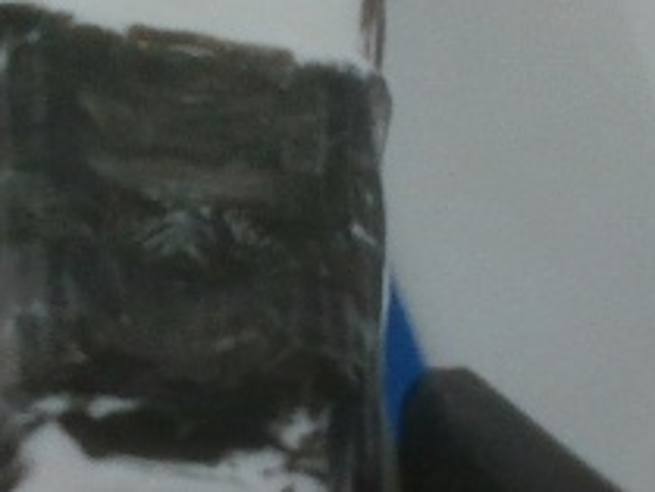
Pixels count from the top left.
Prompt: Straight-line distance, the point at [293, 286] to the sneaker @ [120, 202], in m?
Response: 0.015

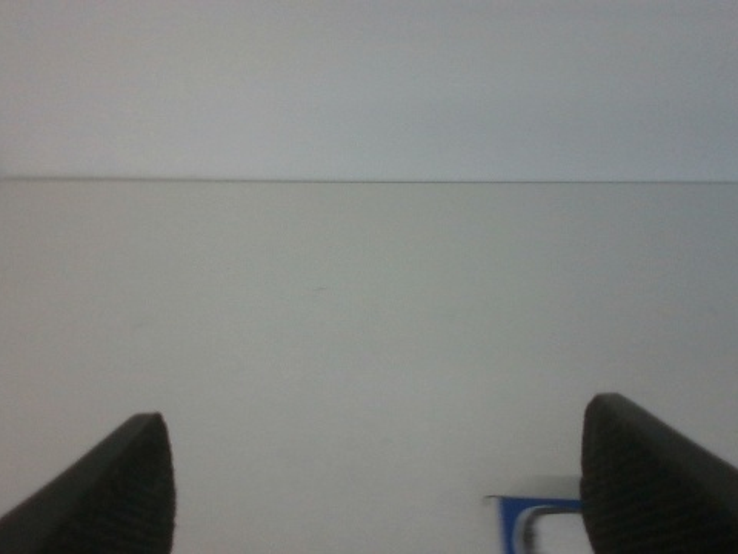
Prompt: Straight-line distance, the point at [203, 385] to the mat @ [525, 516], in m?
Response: 0.256

